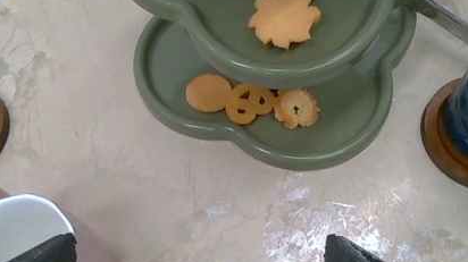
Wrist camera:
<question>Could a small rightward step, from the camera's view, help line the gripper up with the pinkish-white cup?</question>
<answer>No</answer>
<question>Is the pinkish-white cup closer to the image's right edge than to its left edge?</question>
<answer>No</answer>
